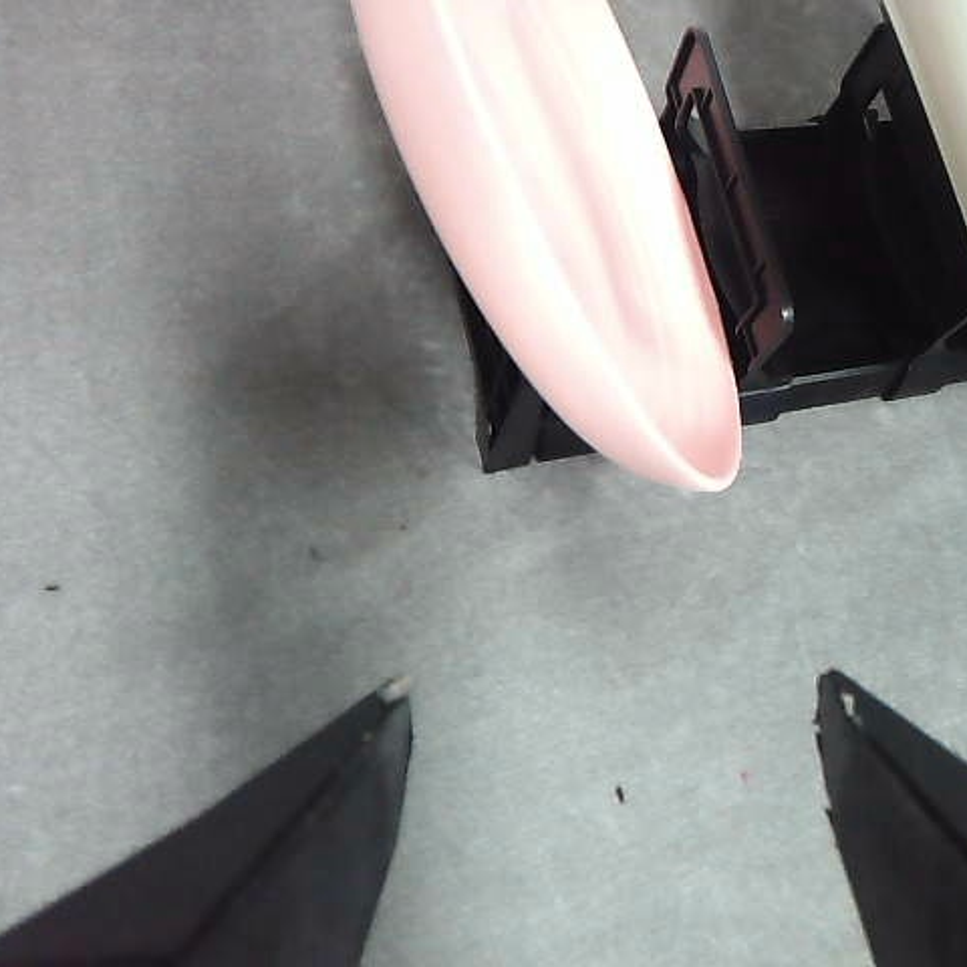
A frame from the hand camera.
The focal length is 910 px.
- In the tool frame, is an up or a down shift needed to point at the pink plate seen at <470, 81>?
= Up.
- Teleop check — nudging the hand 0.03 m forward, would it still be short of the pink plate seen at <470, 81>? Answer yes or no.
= Yes.
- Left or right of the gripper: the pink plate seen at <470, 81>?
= left
